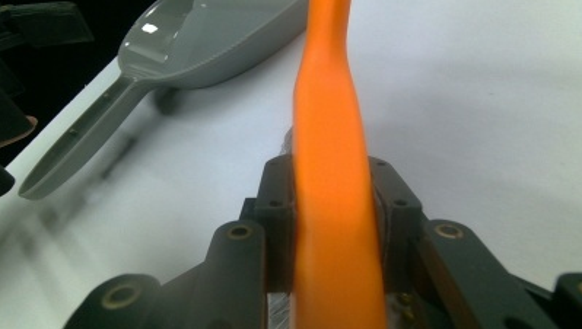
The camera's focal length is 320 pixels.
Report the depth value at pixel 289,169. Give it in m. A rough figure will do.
~0.10 m
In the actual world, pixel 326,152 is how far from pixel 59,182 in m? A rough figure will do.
~0.21 m
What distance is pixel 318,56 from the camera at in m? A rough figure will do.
~0.09 m
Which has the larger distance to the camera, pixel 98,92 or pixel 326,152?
pixel 98,92
